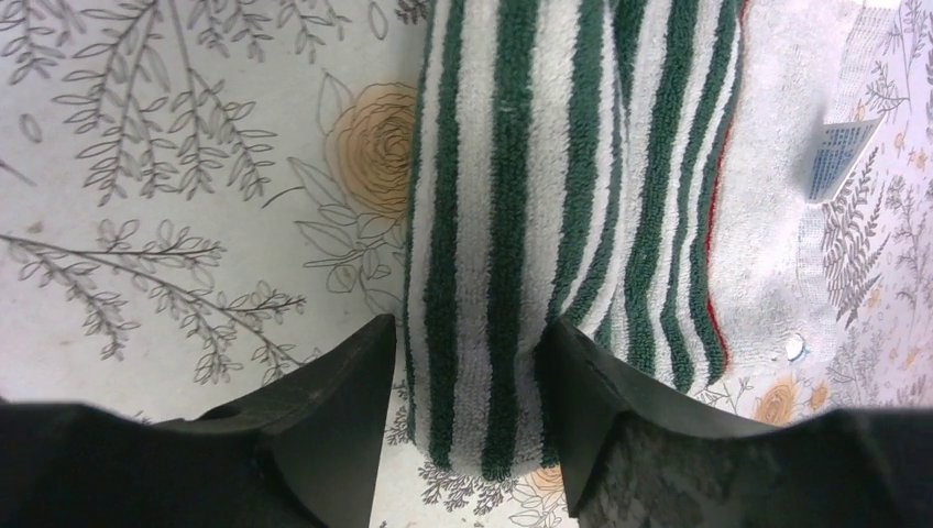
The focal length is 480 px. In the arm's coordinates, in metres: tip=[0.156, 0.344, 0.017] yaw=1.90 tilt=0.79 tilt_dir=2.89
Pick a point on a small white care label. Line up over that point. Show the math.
Small white care label: at (844, 140)
Spot straight below the gripper: (468, 325)
Gap right in the picture: about 0.180 m
Gap up in the picture: about 0.058 m
Picture right, in the arm's axes = (cos(yaw), sin(yaw)) = (cos(1.90), sin(1.90)) = (-0.323, 0.946)
Picture up, in the arm's axes = (-sin(yaw), cos(yaw)) = (-0.946, -0.323)
Move = gap right * picture right + gap up * picture up = 0.180 * (-0.323, 0.946) + 0.058 * (-0.946, -0.323) = (-0.113, 0.152) m
Goal = tip + move = (0.156, 0.344) + (-0.113, 0.152) = (0.043, 0.496) m
Length of the move = sqrt((-0.113)^2 + 0.152^2) = 0.189 m
Lined up already (within 0.02 m)? 0.189 >= 0.02, so no
